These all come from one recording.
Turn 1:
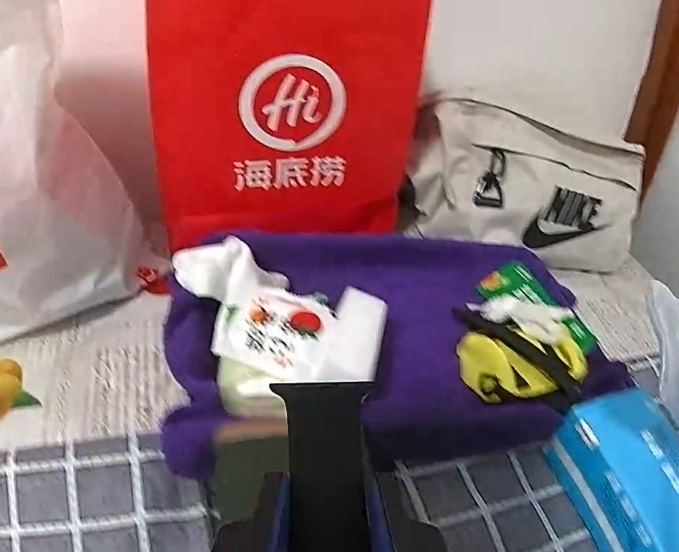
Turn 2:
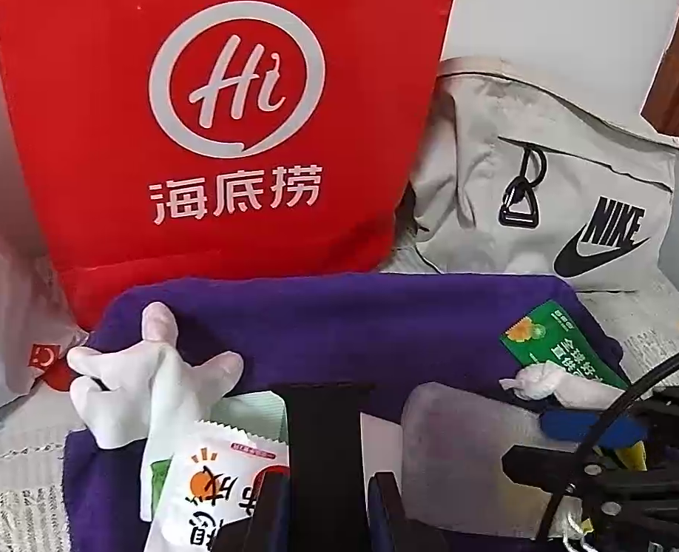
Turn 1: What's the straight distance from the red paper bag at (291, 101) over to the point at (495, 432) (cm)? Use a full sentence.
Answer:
As the crow flies, the red paper bag at (291, 101) to the point at (495, 432) is 29.5 cm.
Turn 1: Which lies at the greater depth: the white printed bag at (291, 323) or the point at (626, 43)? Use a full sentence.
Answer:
Between the white printed bag at (291, 323) and the point at (626, 43), the one lying at greater depth is the point at (626, 43).
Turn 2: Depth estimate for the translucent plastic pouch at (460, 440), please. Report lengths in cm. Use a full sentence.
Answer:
The distance from the camera to the translucent plastic pouch at (460, 440) is 23.7 cm.
